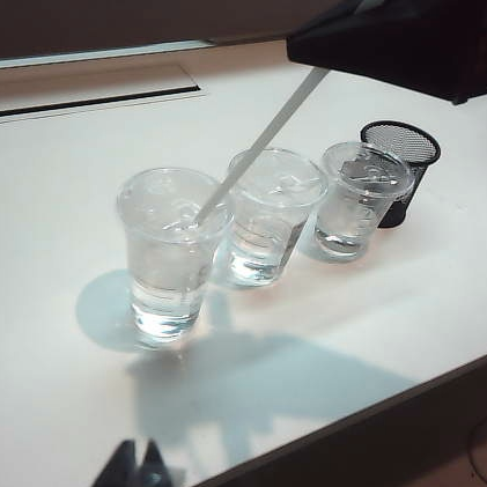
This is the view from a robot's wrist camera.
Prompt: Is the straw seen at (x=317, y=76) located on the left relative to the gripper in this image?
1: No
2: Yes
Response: 1

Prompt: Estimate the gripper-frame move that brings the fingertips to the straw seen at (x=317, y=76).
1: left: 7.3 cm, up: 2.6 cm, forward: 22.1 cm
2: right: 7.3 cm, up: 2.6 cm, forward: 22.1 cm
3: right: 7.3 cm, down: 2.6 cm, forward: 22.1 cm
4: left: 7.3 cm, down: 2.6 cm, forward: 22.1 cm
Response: 2

